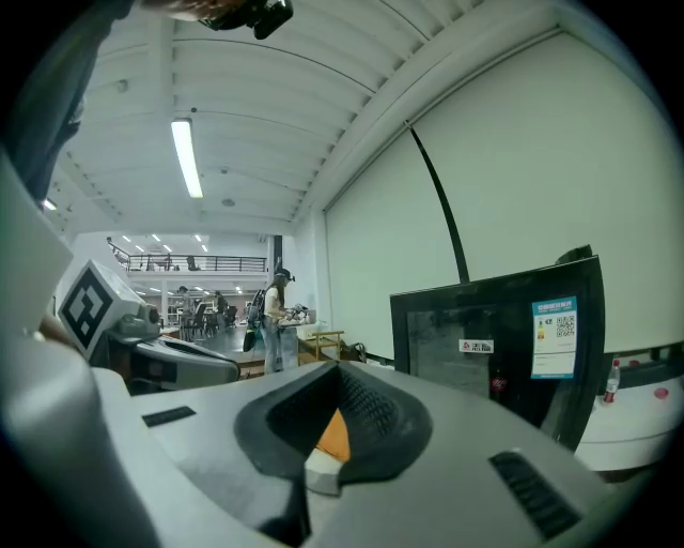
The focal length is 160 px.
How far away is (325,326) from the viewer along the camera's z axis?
5.753 feet

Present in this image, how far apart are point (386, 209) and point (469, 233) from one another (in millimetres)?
772

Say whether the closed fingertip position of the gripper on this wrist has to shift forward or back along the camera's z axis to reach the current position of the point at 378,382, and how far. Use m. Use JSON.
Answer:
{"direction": "back", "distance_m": 0.025}

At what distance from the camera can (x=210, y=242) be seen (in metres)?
4.26

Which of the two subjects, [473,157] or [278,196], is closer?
[473,157]

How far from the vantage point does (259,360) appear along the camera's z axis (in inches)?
105.98

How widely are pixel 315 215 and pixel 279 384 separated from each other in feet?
8.39

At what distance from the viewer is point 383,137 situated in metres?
1.26

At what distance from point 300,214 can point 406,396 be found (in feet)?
9.79

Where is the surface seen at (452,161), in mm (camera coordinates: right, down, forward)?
(778, -845, 856)

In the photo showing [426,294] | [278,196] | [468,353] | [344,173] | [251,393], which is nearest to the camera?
[251,393]

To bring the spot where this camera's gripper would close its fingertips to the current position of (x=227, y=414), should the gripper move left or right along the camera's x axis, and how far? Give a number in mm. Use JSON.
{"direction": "left", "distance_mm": 38}

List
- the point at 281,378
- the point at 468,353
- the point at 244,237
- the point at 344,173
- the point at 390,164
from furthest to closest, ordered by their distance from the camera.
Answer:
1. the point at 244,237
2. the point at 344,173
3. the point at 390,164
4. the point at 468,353
5. the point at 281,378

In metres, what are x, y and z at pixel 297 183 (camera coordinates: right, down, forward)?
(-0.669, -1.461, 2.172)

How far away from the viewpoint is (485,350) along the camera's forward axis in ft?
0.62

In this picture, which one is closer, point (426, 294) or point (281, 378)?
point (281, 378)

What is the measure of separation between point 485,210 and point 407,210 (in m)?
0.59

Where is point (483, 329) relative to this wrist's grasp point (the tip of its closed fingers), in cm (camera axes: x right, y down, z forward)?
(22.4, 2.1, 9.0)

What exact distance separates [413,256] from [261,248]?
5041mm

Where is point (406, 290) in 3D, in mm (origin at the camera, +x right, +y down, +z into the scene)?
(511, 77, 1231)

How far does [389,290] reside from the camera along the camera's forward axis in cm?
138.2

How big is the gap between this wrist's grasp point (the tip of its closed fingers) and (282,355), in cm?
207.9

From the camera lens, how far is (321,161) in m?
1.83

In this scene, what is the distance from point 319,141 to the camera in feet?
5.05

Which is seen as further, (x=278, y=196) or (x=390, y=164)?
(x=278, y=196)

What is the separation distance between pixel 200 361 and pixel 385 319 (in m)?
1.44

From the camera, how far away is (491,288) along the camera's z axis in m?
0.19
